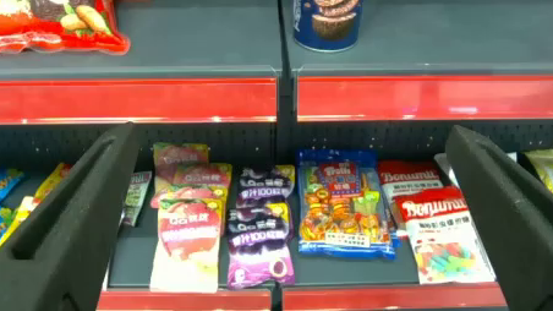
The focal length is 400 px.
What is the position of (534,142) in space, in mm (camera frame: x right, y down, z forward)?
(555, -28, 877)

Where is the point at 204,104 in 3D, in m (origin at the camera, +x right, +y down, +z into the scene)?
(-0.066, -0.047, 0.368)

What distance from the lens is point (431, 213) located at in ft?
2.369

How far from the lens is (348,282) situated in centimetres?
67.0

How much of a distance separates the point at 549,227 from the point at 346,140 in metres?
0.752

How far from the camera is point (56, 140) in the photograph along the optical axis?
2.702 ft

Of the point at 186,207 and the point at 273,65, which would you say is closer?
the point at 273,65

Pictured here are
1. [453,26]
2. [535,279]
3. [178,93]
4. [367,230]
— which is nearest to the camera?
[535,279]

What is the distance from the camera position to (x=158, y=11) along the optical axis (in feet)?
1.511

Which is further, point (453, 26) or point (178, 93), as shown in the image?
point (453, 26)

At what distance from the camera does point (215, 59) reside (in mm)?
381

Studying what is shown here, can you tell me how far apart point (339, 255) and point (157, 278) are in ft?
1.020

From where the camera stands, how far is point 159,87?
14.29 inches

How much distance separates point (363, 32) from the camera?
0.423 m

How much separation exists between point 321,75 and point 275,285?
41.2cm

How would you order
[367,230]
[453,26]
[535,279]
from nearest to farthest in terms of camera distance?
[535,279], [453,26], [367,230]

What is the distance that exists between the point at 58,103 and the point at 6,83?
0.166ft

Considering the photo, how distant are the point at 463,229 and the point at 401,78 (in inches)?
17.69

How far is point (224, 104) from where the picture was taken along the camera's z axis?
369 millimetres

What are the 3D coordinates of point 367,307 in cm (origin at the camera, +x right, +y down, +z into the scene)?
(15.4, 25.8, 68.2)

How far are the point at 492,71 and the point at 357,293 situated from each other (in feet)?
1.415

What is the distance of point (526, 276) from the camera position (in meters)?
0.091
